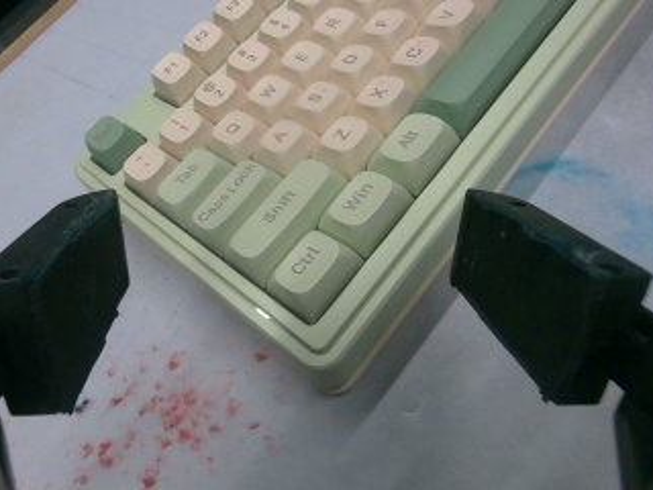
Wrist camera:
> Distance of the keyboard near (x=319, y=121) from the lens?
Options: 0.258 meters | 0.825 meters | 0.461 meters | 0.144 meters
0.144 meters
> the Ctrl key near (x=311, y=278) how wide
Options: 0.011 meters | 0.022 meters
0.022 meters
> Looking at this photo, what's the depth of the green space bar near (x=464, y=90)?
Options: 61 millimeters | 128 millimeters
128 millimeters
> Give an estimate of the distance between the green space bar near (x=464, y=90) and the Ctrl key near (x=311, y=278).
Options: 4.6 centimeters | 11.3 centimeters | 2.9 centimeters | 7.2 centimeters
7.2 centimeters
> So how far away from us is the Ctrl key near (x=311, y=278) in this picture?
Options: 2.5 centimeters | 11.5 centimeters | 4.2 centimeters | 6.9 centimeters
11.5 centimeters
